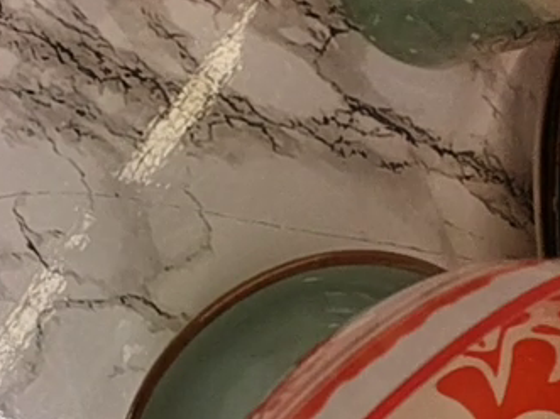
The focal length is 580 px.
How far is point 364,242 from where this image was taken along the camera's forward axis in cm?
22.0

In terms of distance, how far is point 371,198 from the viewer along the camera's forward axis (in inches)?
8.65

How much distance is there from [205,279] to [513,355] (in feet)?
0.39

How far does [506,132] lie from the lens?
23.8 centimetres

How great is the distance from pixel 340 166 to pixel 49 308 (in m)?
0.12

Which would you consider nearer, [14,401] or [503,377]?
[503,377]

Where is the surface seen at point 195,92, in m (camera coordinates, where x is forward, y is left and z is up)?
(0.202, 0.029, 0.042)

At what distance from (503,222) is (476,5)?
11.2 centimetres

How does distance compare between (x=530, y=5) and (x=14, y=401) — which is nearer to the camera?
(x=530, y=5)

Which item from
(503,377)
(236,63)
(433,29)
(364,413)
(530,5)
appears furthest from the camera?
(236,63)

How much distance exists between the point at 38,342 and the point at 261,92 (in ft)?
0.39

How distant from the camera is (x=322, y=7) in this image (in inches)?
8.46

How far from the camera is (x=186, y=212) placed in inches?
7.91

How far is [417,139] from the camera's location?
225 mm

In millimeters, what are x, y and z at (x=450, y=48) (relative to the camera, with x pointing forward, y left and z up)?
(190, -59, 54)

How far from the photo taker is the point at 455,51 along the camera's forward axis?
19.4cm

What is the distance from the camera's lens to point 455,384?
0.11 meters

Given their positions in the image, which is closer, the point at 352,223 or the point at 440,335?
the point at 440,335

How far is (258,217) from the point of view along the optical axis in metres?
0.21

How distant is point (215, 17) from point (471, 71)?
10.8 cm

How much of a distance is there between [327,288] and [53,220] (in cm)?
10.2

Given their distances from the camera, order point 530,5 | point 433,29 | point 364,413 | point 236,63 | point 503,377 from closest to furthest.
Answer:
point 364,413 → point 503,377 → point 530,5 → point 433,29 → point 236,63

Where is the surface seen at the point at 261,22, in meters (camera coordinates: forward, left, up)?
(0.208, 0.006, 0.069)
